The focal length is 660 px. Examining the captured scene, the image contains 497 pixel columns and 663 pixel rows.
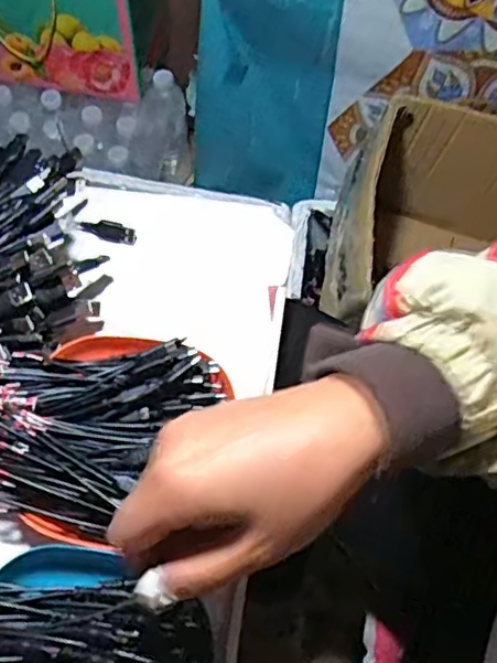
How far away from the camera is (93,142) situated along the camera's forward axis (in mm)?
948

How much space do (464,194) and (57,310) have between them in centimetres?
56.1

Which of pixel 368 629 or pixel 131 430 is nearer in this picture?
pixel 131 430

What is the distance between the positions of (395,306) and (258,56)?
20.70 inches

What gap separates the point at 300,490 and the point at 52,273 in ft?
0.835

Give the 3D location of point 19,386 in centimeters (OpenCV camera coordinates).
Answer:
(-14.8, 3.6, 41.5)

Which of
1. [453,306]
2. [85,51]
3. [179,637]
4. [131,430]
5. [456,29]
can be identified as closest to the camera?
[453,306]

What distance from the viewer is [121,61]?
2.993 feet

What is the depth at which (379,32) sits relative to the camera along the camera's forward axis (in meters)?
0.717

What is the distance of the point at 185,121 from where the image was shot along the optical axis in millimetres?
1069

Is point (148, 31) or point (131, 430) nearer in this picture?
point (131, 430)

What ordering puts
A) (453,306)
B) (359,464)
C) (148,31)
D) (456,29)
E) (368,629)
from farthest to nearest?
(148,31)
(456,29)
(368,629)
(453,306)
(359,464)

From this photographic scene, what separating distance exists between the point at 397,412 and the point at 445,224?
24.58 inches

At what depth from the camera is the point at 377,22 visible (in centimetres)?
70.7

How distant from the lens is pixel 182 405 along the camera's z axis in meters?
0.415

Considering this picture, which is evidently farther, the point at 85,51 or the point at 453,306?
the point at 85,51

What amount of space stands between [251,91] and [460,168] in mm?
263

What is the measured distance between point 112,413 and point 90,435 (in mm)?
20

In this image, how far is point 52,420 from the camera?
404mm

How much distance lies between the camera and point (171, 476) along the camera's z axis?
277 millimetres

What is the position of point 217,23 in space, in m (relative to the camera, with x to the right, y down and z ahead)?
(-0.036, -0.345, 0.734)

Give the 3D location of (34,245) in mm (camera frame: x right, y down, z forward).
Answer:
(-148, -59, 444)

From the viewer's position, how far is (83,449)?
396 millimetres
